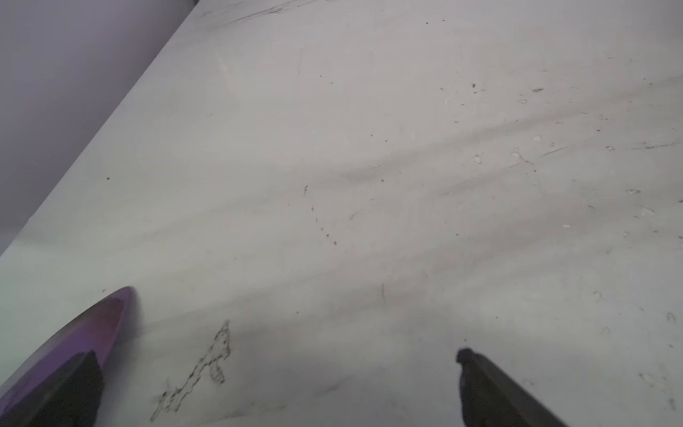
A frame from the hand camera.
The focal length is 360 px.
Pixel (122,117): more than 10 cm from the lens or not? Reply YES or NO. YES
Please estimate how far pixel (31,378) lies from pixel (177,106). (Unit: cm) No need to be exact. 21 cm
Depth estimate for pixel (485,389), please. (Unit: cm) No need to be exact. 10 cm
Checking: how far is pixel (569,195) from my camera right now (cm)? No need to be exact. 19 cm
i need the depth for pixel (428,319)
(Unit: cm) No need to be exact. 16 cm
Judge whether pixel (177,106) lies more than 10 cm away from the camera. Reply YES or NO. YES
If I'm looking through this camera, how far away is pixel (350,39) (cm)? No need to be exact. 30 cm
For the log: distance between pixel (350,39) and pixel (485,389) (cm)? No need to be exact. 27 cm
